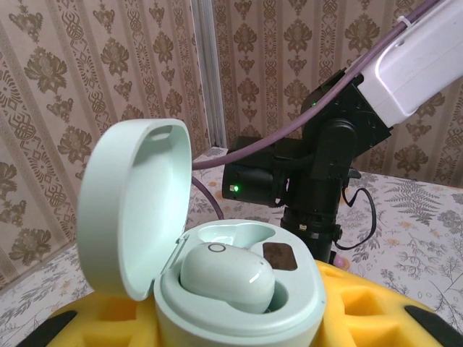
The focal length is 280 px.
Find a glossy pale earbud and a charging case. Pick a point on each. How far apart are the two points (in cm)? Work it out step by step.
Glossy pale earbud: pixel (228, 274), depth ≈ 6.3 cm
Charging case: pixel (134, 245), depth ≈ 7.3 cm
Gap across the image ≈ 2.5 cm
Depth gap = 7.3 - 6.3 = 1.0 cm
Distance = sqrt(gap across the image^2 + depth gap^2) = sqrt(2.5^2 + 1.0^2) = 2.7 cm
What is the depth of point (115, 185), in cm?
5.5
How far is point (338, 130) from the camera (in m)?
0.233
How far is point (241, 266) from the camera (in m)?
0.065
